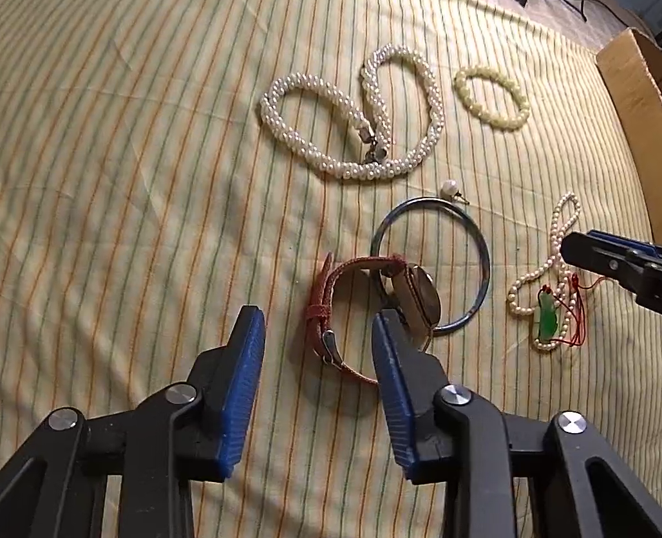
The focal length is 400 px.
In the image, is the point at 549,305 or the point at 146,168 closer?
the point at 146,168

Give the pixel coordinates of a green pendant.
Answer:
(547, 320)

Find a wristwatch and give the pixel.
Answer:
[416,301]

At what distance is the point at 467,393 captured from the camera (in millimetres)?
80

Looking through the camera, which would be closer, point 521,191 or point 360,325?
point 360,325

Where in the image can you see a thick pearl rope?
[351, 114]

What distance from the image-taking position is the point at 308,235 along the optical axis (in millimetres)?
189

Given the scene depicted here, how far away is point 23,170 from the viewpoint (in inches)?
5.96

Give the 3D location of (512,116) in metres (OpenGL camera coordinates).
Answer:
(0.136, 0.108, -0.256)

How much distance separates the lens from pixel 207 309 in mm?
168

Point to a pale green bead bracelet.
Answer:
(492, 99)

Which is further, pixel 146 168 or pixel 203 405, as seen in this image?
pixel 146 168

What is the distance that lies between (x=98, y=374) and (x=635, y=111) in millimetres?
462

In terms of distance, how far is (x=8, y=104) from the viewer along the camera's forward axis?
152 mm

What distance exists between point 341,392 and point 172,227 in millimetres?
108

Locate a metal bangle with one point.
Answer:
(482,251)

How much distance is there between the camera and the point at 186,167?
178mm

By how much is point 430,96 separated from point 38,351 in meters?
0.262

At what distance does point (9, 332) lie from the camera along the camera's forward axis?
0.136m

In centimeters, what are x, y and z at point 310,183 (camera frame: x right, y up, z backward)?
(-1.0, 4.3, -19.4)

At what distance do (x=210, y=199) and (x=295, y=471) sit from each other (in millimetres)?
131

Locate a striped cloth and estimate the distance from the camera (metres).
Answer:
(55,134), 0.160 metres

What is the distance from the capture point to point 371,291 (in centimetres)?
19.3
